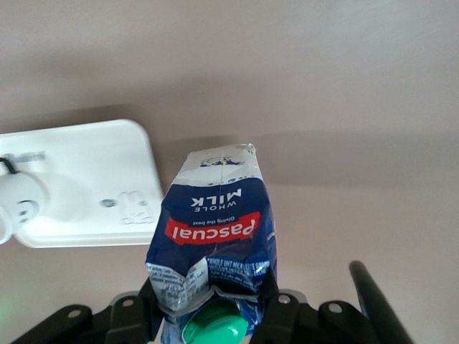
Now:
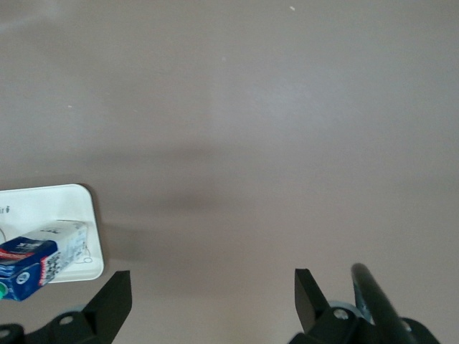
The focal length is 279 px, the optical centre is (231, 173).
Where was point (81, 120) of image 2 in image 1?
[122, 16]
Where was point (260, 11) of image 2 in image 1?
out of view
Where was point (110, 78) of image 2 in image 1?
out of view
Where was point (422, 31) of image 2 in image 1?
out of view
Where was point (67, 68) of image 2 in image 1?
out of view
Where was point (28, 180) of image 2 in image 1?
[60, 115]
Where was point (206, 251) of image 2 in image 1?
[308, 212]
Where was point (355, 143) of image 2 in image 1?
out of view
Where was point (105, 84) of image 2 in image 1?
out of view
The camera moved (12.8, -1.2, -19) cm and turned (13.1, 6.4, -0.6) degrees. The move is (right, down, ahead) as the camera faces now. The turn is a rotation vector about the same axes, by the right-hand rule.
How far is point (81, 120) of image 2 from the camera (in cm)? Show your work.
In image 1: (122, 16)
Lens distortion: small
Without the rotation = (122, 16) rotated by (-13.1, -6.4, 0.6) degrees = (98, 85)
Shift in y = 85 - 120 = -35 px
Pixels from centre = 85 - 173 = -88 px
Depth = (focal length * move down - pixels from centre * move ahead) / shift = (279 * (-1.2) - (-88) * (-19)) / (-35) = (-334.8 - 1672) / (-35) = -2006.8 / (-35) = 57.3 cm
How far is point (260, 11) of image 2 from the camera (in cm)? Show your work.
In image 1: out of view, so can't triangulate
Estimated depth ≈ 52.1 cm
